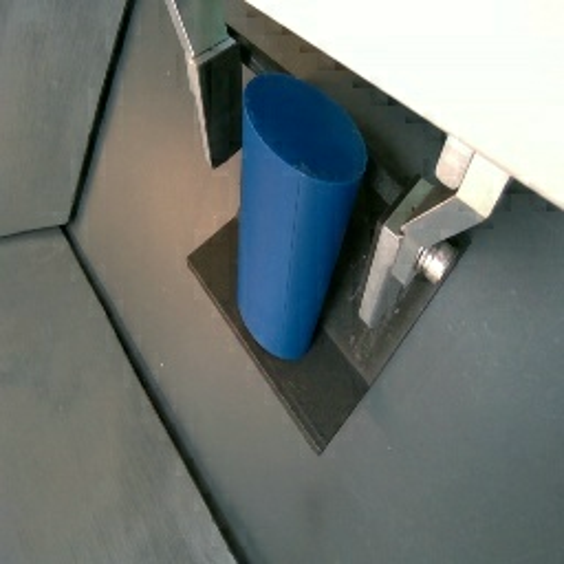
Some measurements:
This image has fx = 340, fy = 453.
the depth at the surface at x=335, y=225?
A) 0.053 m
B) 0.082 m
C) 0.127 m
Answer: C)
Determine the distance from the surface at x=153, y=364 to the surface at x=95, y=194.
A) 0.138 m
B) 0.275 m
Answer: A)
Quick sanity check: the surface at x=153, y=364 more than 0.2 m out from the camera?
A) Yes
B) No
Answer: A)
